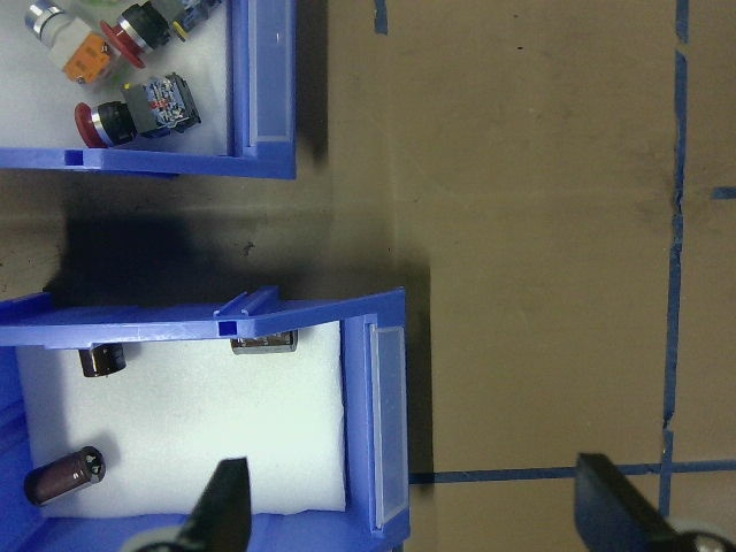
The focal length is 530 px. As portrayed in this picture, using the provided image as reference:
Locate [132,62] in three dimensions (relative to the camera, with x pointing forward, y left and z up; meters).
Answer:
(0.386, 0.175, 0.155)

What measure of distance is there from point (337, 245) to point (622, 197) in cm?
23.8

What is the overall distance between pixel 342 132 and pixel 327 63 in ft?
0.179

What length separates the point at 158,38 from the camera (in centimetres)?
38.1

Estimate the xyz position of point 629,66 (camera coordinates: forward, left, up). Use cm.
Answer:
(42.3, -20.5, 16.7)

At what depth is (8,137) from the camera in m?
0.418

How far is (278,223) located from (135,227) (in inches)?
4.67

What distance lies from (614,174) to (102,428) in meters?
0.467

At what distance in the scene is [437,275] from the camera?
44.5 cm

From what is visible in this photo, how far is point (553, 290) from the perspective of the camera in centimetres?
44.7

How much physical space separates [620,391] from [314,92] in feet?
1.181

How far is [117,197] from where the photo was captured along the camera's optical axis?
43.5 cm

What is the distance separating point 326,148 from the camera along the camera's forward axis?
0.431 m

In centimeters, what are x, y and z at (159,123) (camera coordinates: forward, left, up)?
(38.6, 15.5, 11.0)

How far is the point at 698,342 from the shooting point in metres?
0.453

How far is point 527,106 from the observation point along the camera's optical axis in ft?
1.400

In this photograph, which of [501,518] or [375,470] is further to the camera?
[501,518]

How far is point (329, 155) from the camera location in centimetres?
43.2

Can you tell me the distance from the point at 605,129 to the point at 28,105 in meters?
0.460
